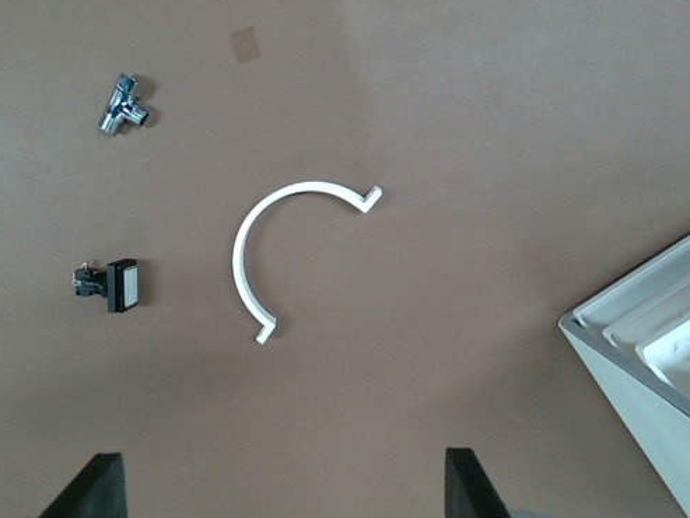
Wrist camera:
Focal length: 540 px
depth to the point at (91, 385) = 0.578 m
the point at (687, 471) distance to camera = 0.475 m
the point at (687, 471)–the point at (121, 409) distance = 0.552 m
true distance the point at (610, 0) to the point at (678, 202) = 0.214 m
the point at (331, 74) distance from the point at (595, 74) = 0.262 m
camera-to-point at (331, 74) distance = 0.531 m
